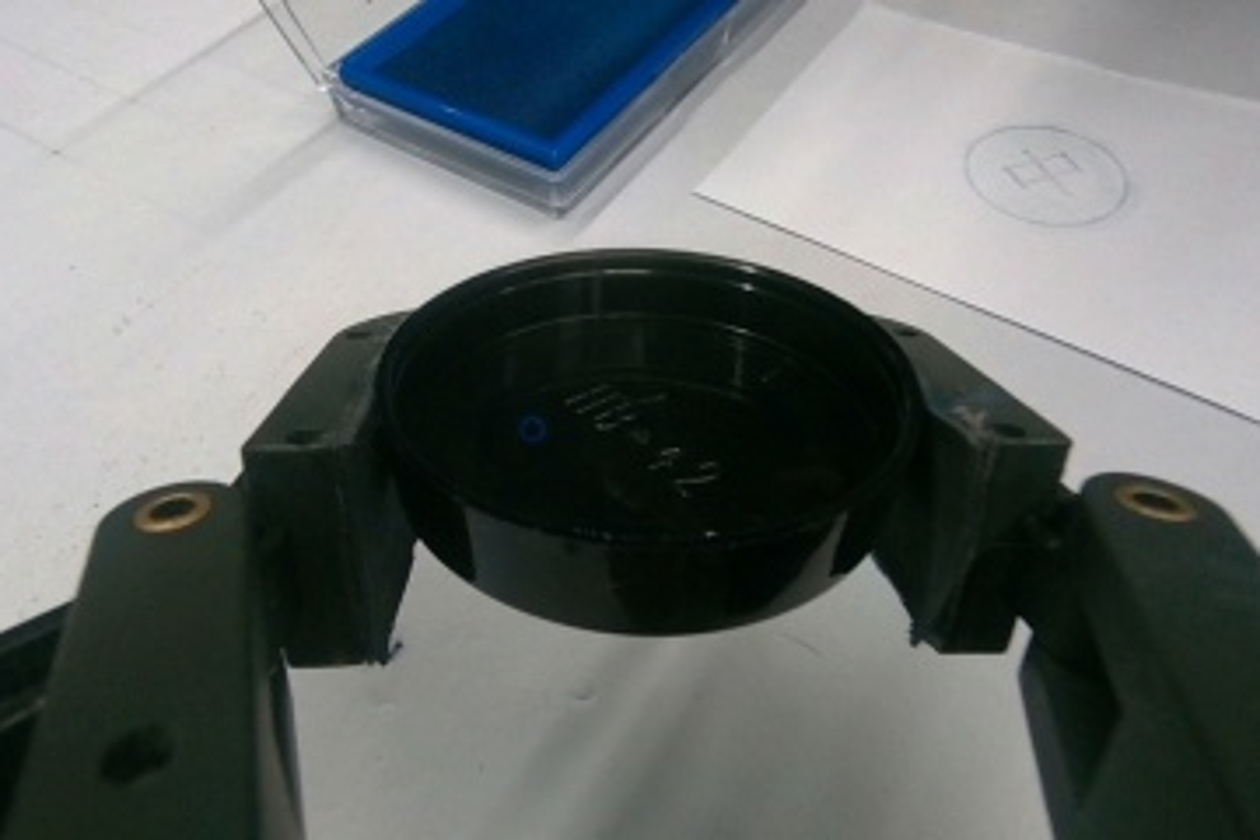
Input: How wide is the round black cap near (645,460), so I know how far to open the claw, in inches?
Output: Roughly 2.3in.
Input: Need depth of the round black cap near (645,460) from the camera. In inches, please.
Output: The round black cap near (645,460) sits about 3.8in away.
